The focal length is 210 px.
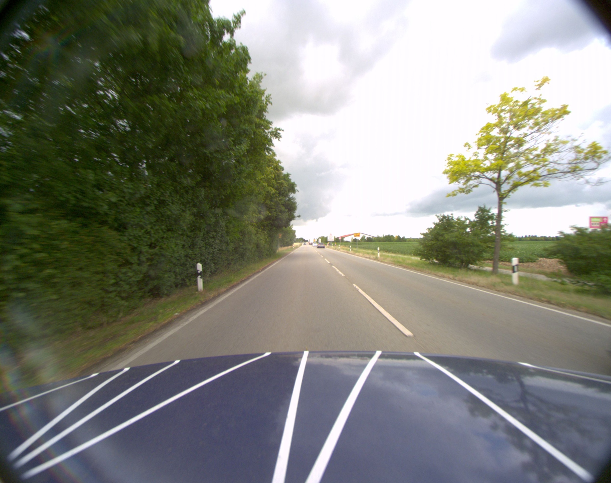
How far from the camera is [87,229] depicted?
13.2ft

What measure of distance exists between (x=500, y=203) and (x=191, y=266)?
12.0m

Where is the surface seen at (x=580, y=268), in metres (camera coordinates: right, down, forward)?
(7.30, 0.64, 5.73)

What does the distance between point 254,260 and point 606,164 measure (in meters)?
16.4

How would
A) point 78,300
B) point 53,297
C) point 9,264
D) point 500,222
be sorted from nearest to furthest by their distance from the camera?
point 9,264
point 53,297
point 78,300
point 500,222

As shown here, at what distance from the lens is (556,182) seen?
748cm

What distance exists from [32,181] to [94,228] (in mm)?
1278

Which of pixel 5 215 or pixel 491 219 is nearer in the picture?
pixel 5 215

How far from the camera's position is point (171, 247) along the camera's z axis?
6219 mm

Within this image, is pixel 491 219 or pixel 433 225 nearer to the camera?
pixel 491 219

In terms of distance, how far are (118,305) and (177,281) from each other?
1902 mm

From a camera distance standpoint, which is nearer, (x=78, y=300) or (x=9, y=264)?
(x=9, y=264)

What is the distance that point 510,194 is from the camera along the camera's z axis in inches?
330

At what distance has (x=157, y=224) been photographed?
547 centimetres

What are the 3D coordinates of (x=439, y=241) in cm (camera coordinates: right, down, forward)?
(770, -14, 1247)

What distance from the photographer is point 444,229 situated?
426 inches

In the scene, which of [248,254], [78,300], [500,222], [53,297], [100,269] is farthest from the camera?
[248,254]

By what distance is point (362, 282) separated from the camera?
8703 mm

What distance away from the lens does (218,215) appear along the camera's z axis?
8.47 meters

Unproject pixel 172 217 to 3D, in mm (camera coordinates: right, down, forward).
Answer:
(-3654, -730, 5830)

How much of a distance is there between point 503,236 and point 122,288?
13427 millimetres

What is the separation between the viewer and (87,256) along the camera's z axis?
4012 millimetres

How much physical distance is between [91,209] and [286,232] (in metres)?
36.0
